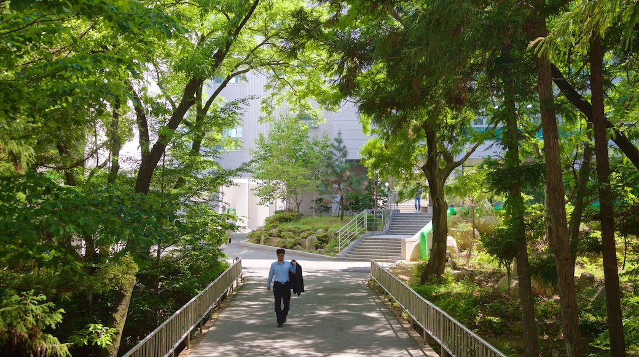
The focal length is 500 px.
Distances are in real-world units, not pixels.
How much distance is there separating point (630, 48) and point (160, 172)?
405 inches

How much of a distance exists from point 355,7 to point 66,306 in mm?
9296

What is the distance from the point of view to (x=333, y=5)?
462 inches

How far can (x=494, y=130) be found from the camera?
33.1 ft

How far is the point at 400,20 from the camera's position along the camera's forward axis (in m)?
11.3

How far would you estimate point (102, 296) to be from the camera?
12555 mm

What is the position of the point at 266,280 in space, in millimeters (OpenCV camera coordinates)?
(-2034, 3891, 19266)

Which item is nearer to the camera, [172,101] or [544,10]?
[544,10]

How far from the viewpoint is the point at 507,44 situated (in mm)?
8773

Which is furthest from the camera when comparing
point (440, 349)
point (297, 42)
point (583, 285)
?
point (583, 285)

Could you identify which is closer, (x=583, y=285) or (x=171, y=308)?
(x=171, y=308)

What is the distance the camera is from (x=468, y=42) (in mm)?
7680

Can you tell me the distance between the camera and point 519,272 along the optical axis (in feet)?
29.7

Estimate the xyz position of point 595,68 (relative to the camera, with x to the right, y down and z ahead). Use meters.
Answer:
(4.83, -1.93, 8.80)

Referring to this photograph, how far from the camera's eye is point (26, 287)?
27.6ft

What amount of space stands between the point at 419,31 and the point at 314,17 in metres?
6.63

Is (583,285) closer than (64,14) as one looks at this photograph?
No

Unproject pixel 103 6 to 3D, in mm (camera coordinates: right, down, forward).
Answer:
(-2075, -1650, 4836)

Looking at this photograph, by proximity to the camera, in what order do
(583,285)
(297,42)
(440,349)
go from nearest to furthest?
(440,349) → (297,42) → (583,285)

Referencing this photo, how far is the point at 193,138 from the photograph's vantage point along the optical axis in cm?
1252

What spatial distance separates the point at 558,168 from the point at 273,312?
766 cm

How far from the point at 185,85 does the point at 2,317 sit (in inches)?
403

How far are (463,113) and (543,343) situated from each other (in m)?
5.88
